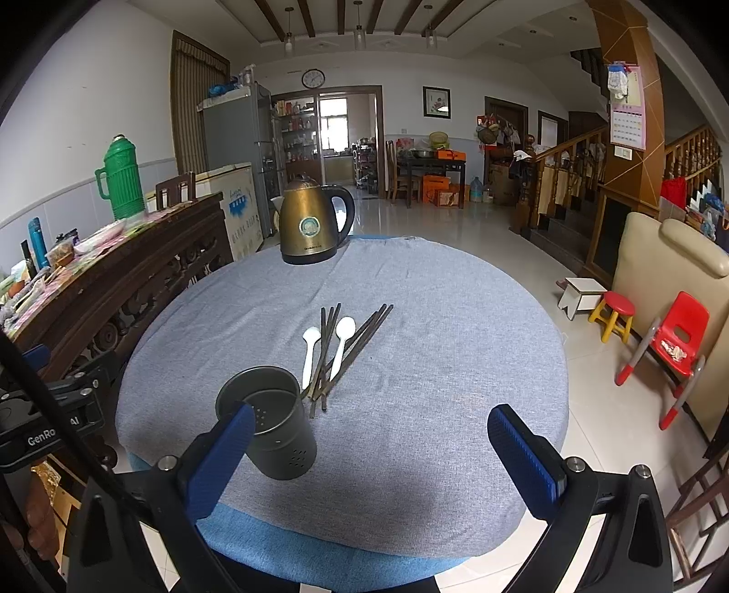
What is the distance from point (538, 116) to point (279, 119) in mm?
4604

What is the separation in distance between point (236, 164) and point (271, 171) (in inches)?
40.86

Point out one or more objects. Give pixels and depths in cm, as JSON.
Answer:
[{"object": "dark perforated metal utensil holder", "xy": [274, 429], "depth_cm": 20.4}, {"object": "brass-coloured electric kettle", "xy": [312, 224], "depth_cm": 65.5}, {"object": "round grey-clothed table", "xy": [456, 365], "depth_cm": 38.5}]

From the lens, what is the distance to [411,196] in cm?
399.1

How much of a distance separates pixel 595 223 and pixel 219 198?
2.458m

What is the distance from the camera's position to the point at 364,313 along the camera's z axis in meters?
0.506

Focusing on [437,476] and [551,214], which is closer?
[437,476]

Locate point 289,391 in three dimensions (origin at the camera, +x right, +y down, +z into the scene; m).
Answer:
(-0.072, 0.063, 0.243)

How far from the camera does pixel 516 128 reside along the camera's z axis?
144.12 inches

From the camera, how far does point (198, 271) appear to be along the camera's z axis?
761 mm

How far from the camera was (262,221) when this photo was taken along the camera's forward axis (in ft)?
8.557

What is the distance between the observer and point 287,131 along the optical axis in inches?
141.05

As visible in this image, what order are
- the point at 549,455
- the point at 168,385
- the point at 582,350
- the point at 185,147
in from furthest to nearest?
the point at 185,147, the point at 582,350, the point at 168,385, the point at 549,455

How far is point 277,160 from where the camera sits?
10.172ft

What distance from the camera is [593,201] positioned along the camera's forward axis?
7.466ft

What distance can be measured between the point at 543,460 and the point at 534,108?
5.960 m

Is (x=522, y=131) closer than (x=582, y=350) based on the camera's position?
No

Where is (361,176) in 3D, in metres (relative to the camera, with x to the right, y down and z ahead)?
(-0.130, -2.626, 4.595)
